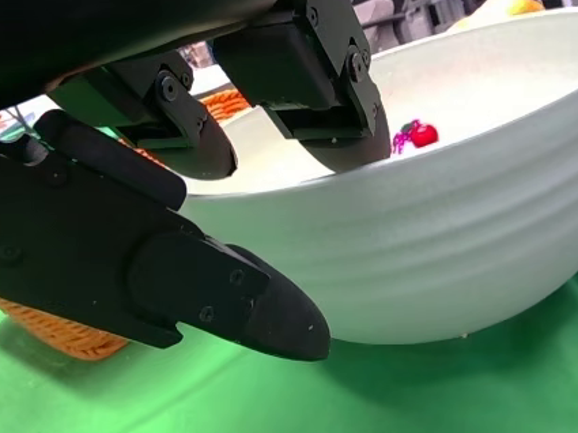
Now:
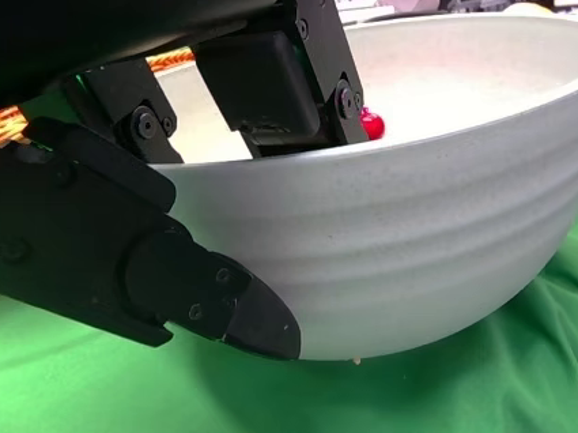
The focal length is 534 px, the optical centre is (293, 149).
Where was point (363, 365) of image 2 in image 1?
[472, 339]
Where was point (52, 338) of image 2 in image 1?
[169, 390]
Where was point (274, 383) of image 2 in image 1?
[395, 375]
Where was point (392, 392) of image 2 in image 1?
[503, 356]
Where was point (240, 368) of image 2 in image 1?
[358, 371]
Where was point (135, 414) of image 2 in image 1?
out of view
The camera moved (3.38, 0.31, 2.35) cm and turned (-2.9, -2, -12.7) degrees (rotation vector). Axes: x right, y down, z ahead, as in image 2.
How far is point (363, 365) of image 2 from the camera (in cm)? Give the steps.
In image 1: (472, 339)
Lens distortion: small
With the camera's turn undone = (472, 339) rotated by (2.9, 2, 12.7) degrees = (446, 347)
Parallax in x = 446 − 363 = 83 px
Pixels from centre = 446 − 293 = 153 px
Depth = (focal length × move right − pixels from centre × move ahead) / parallax = (534 × 3.38 − 153 × 2.35) / 83 = (1804.92 − 359.55) / 83 = 1445.37 / 83 = 17.4 cm
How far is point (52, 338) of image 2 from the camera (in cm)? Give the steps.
In image 1: (169, 390)
Lens distortion: small
With the camera's turn undone = (169, 390) rotated by (2.9, 2, 12.7) degrees = (145, 327)
Parallax in x = 145 − 52 = 93 px
Pixels from centre = 145 − 293 = -148 px
Depth = (focal length × move right − pixels from centre × move ahead) / parallax = (534 × 3.38 − (-148) × 2.35) / 93 = (1804.92 − (-347.8)) / 93 = 2152.72 / 93 = 23.1 cm
